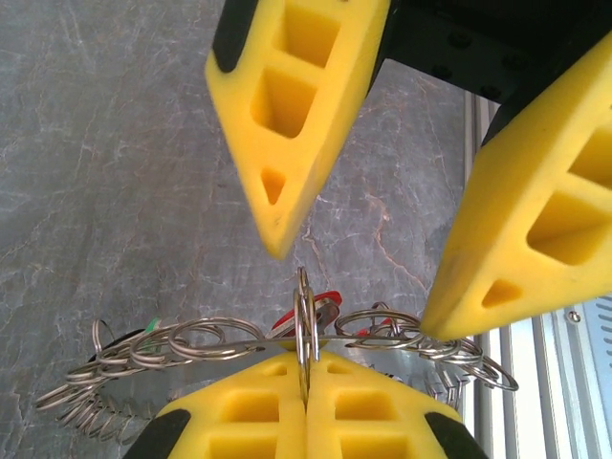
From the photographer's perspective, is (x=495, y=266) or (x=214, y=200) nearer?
(x=495, y=266)

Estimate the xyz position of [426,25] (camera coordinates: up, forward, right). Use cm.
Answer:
(5.7, 10.3, 3.5)

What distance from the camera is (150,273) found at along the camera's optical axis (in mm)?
287

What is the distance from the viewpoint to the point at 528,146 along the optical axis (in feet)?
0.226

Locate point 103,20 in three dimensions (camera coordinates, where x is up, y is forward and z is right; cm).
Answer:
(25.7, 45.7, -24.2)

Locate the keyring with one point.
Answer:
[215, 340]

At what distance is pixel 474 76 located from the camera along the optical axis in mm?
112

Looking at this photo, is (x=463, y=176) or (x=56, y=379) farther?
(x=463, y=176)

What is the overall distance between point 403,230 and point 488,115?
0.788 feet

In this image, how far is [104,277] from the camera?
0.279 metres

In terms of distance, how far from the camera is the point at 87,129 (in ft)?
1.168

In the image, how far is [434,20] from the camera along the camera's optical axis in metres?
0.100

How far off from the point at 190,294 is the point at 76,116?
0.734ft

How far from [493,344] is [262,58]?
31.1 cm

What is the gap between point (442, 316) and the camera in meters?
0.070

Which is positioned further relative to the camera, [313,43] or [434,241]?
[434,241]

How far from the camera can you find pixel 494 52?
0.101m

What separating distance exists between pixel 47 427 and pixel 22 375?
38mm
